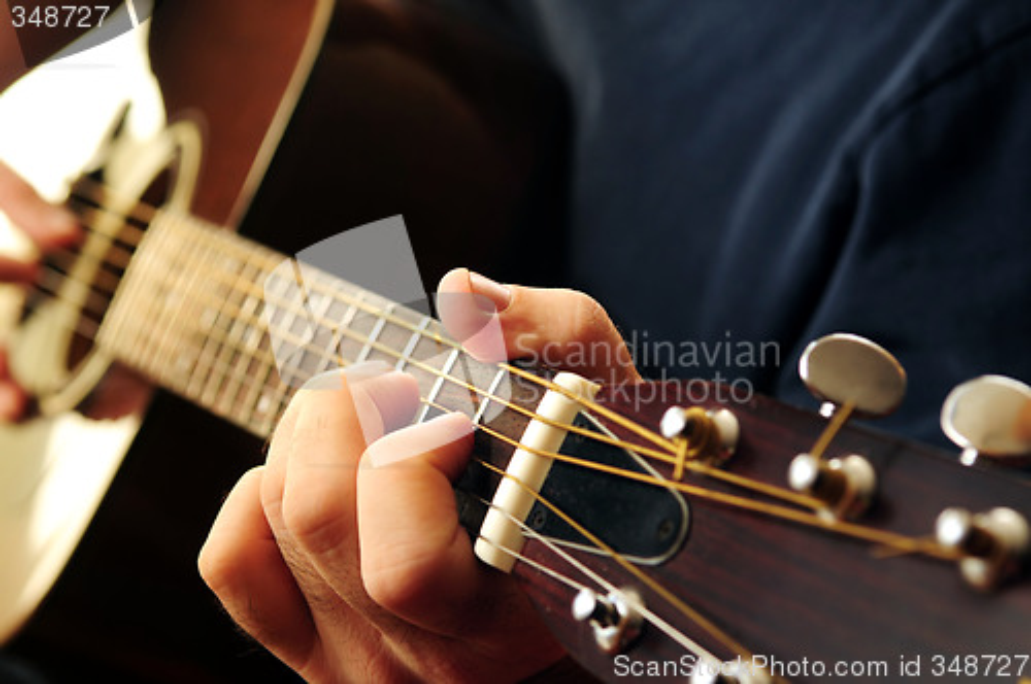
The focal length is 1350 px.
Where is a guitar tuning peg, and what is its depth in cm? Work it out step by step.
Pixel: (842, 398)
Edge pixels: (829, 516), (856, 336)
Size in pixels = √((856 − 829)² + (516 − 336)²) = 182 px
Real size ≈ 3.7 cm
Distance from the camera = focal length × real size / size in pixels = 1350 × 3.7 / 182 = 27.4 cm
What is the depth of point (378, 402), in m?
0.347
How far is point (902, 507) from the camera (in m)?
0.265
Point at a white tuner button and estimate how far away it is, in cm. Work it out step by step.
Pixel: (852, 373)
Edge pixels: (803, 355), (904, 394)
Size in pixels = √((904 − 803)² + (394 − 355)²) = 108 px
Real size ≈ 2.2 cm
Distance from the camera = focal length × real size / size in pixels = 1350 × 2.2 / 108 = 27.5 cm
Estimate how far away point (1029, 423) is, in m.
0.252
